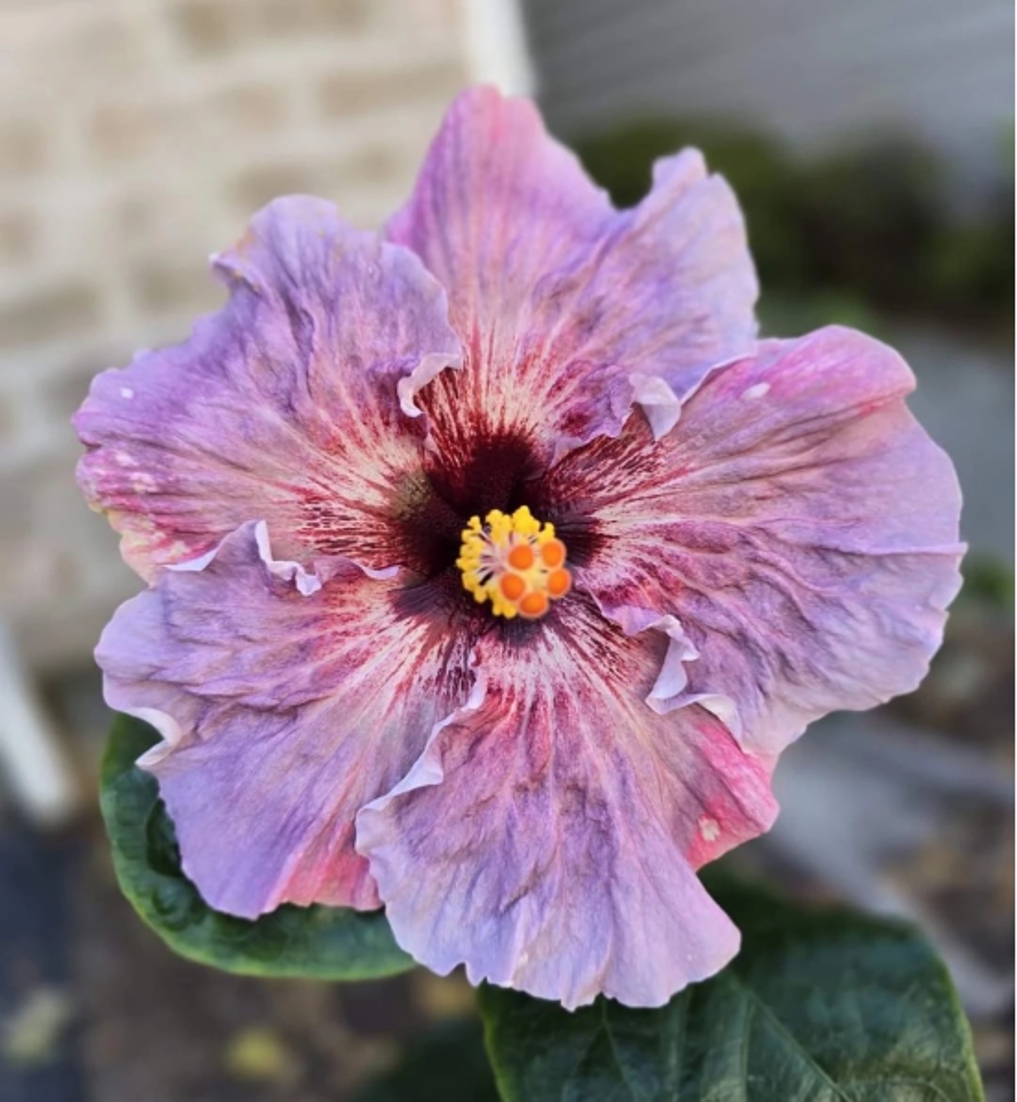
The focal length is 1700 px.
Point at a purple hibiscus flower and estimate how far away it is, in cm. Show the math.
Location: (504, 562)
Edges: (209, 901), (748, 259)
Apparent size = sqrt((748 - 209)^2 + (901 - 259)^2) = 838 px
True size ≈ 14.9 cm
Distance from the camera = focal length * true size / apparent size = 1700 * 14.9 / 838 = 30.2 cm
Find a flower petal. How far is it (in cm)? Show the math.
Location: (777, 532)
Edges: (574, 455), (947, 602)
Apparent size = sqrt((947 - 574)^2 + (602 - 455)^2) = 401 px
True size ≈ 7.1 cm
Distance from the camera = focal length * true size / apparent size = 1700 * 7.1 / 401 = 30.1 cm
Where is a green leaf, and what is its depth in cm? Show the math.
Location: (203, 923)
Edges: (100, 802), (388, 975)
Apparent size = sqrt((388 - 100)^2 + (975 - 802)^2) = 336 px
True size ≈ 6.5 cm
Distance from the camera = focal length * true size / apparent size = 1700 * 6.5 / 336 = 32.9 cm
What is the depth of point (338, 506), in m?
0.307
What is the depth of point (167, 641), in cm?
29.2
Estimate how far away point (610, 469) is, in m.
0.312
